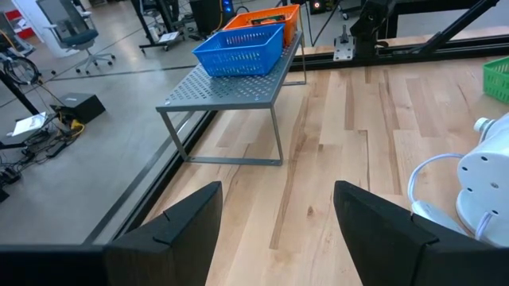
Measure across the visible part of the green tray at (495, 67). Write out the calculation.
Real size ≈ 7.1 cm
Edges: (496, 60), (496, 98)
Apparent size = 98 - 60 = 38 px
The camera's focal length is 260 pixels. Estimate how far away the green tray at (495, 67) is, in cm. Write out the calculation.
Depth = focal length × real size / apparent size = 260 × 7.1 / 38 = 48.6 cm
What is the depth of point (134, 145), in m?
2.26
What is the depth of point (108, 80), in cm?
368.7
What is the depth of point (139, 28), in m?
5.23
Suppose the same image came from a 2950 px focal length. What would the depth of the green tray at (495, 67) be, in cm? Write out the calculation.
Depth = focal length × real size / apparent size = 2950 × 7.1 / 38 = 551.2 cm
